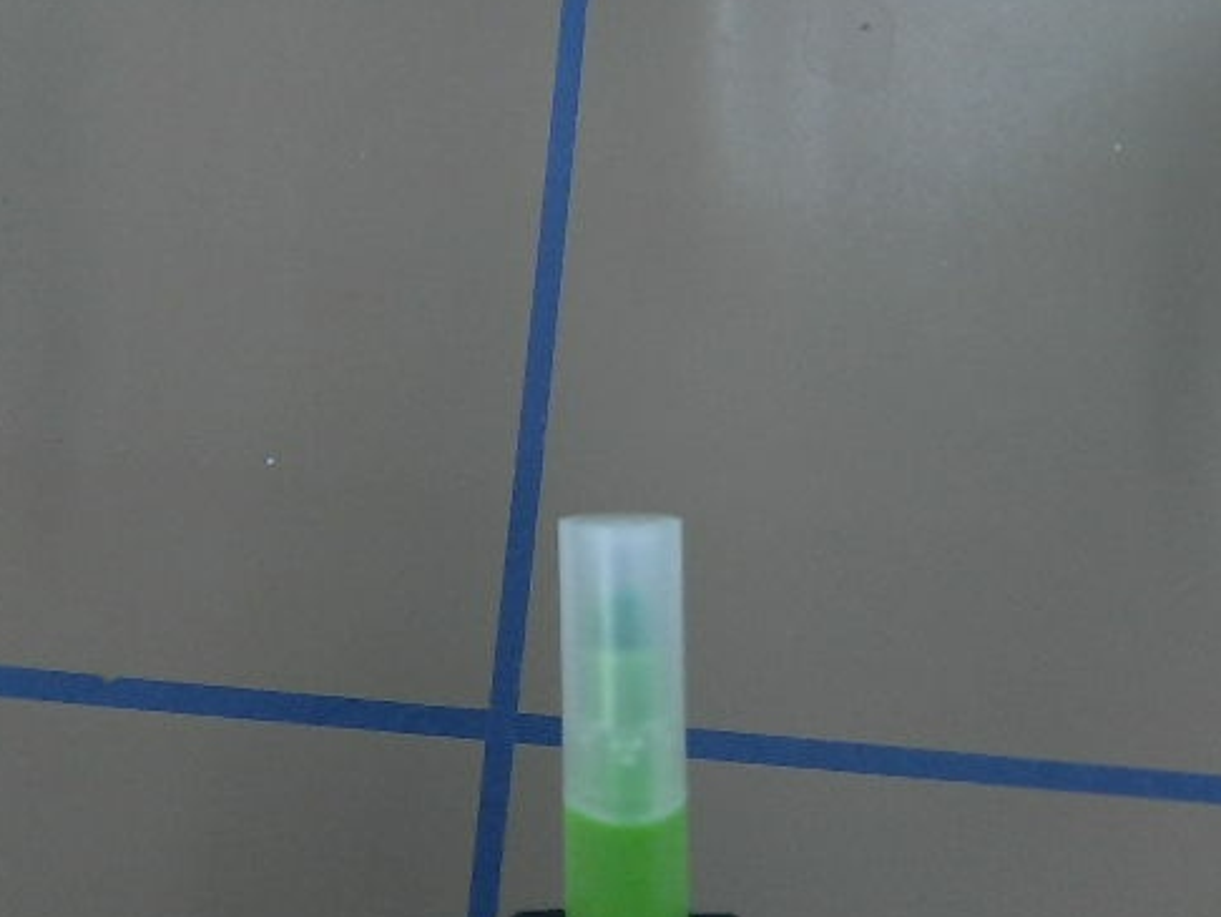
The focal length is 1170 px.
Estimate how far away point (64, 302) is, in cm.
42.1
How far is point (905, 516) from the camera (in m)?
0.43
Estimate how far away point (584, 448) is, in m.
0.43
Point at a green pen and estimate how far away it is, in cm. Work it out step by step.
Location: (626, 815)
Edges: (565, 734), (685, 732)
Span in pixels = √((685 - 565)² + (734 - 732)²) = 120 px
True span ≈ 1.6 cm
Distance = focal length · true span / span in pixels = 1170 · 1.6 / 120 = 15.6 cm
